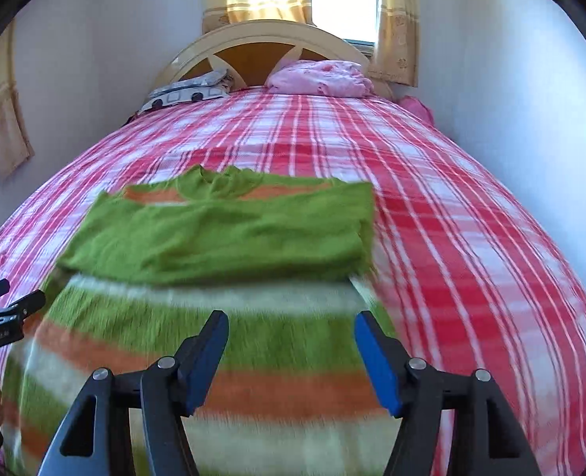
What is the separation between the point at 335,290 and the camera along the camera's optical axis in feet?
0.618

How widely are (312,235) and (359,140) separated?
0.376m

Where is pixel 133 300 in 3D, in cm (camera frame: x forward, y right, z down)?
(17.9, -14.4, 5.4)

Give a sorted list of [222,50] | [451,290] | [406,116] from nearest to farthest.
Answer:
[451,290]
[406,116]
[222,50]

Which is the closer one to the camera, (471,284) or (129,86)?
(471,284)

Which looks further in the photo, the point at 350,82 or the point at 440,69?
the point at 440,69

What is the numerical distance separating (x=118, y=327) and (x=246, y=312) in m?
0.116

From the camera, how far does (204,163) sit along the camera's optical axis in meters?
0.417

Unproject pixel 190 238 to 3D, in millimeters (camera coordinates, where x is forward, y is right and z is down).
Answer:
(227, -103, -1)

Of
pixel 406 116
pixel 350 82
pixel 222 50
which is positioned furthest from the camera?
pixel 222 50

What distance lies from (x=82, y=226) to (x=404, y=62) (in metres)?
1.857

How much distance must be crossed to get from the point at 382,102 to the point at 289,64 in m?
0.670

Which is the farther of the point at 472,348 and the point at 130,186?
the point at 130,186

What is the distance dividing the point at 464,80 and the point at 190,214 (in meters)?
2.247

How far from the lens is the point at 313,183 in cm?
32.9

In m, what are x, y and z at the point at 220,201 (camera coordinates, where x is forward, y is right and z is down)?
(0.279, -0.087, -0.044)

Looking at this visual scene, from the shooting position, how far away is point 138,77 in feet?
4.367

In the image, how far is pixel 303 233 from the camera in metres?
0.229

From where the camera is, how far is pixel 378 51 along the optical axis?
1.208 meters

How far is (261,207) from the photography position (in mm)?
279

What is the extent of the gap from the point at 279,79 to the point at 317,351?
1409 millimetres

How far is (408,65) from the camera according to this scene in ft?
3.967

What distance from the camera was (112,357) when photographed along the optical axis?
0.134 m
